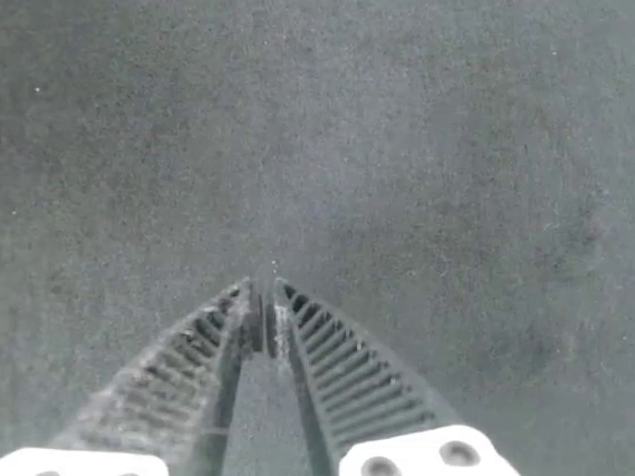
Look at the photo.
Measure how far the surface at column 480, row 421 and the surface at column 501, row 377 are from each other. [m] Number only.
0.019
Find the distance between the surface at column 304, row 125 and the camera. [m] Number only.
0.190
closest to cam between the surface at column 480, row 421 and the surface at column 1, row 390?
surface at column 1, row 390
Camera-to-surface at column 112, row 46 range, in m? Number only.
0.176
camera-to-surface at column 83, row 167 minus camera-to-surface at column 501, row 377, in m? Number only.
-0.028
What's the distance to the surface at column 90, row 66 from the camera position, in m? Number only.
0.174
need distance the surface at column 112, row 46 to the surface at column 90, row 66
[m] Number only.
0.010
